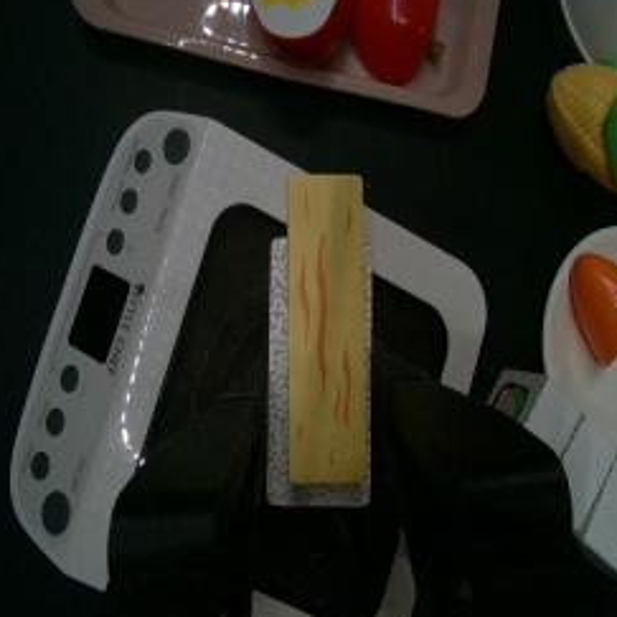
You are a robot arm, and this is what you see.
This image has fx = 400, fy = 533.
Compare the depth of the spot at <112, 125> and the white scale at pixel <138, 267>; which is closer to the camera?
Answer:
the white scale at pixel <138, 267>
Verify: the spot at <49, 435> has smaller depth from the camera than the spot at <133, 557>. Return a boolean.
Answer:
false
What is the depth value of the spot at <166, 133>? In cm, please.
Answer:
16.7 cm
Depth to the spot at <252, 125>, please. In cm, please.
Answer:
20.3 cm
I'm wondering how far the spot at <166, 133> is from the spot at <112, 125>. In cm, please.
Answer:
5.0 cm
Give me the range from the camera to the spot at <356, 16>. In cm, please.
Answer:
19.3 cm
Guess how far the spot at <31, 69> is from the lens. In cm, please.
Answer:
19.5 cm
